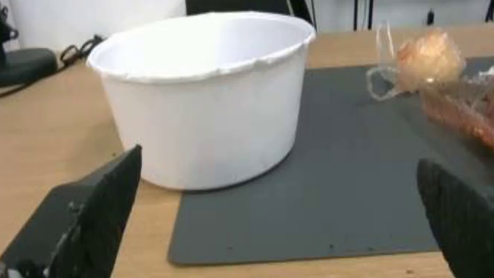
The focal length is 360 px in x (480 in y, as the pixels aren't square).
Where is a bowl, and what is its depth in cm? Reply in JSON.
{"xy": [206, 97], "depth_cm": 28.6}
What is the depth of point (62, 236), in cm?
8.0
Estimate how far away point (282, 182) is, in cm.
34.0
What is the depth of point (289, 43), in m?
0.416
